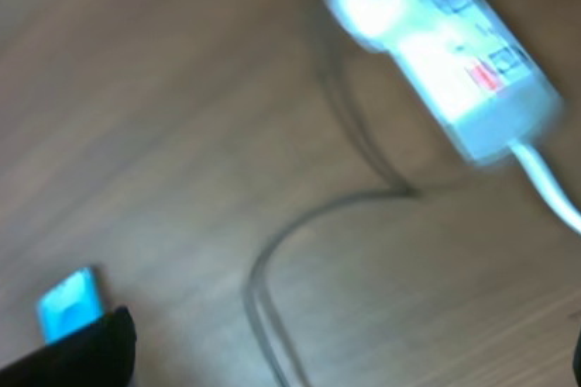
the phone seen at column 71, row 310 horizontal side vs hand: left
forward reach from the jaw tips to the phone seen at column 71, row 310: 0.241 metres
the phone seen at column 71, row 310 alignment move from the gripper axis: left by 0.255 metres, down by 0.209 metres
